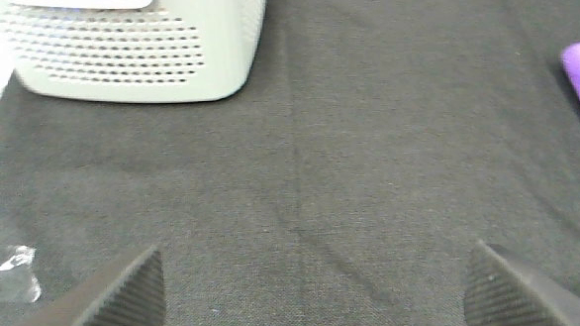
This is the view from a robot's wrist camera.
Q1. Does the TCP fall short of the basket near column 140, row 18 after 5.5 inches along its heading? (Y/N)
A1. Y

Q2. How far must the end effector travel sideways and vertically to aim directly at the basket near column 140, row 18, in inches? Answer in a sentence.
A2. Move 5.7 inches left and 1.2 inches up to align with the basket near column 140, row 18.

